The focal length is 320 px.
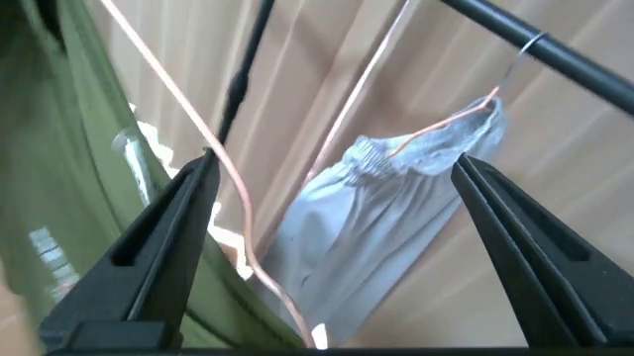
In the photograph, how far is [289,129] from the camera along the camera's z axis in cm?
76.1

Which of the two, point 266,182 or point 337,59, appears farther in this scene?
point 266,182

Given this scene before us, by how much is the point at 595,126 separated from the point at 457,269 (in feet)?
1.222

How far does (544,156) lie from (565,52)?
0.298m

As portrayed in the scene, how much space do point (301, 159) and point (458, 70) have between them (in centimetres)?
38.8

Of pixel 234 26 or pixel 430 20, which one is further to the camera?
pixel 234 26

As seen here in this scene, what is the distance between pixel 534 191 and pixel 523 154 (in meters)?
0.069

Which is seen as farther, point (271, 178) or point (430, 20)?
point (271, 178)

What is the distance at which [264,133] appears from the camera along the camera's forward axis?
2.658ft

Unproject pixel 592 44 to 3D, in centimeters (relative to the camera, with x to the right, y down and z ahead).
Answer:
(37.8, -18.5, 42.9)

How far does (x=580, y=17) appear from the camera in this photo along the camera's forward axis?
16.62 inches

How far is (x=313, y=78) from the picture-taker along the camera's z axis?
0.668 metres

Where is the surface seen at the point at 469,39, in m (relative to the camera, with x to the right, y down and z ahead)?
(0.239, -0.219, 0.493)

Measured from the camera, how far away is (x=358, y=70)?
0.605 meters

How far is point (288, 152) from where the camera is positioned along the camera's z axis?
2.601 ft

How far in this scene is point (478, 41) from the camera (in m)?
0.487

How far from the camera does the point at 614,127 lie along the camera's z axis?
1.480 feet

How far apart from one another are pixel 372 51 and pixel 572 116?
12.92 inches

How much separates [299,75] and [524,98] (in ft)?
1.369

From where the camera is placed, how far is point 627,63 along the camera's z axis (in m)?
0.417

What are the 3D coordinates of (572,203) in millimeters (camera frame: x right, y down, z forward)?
(423, 39, 520)
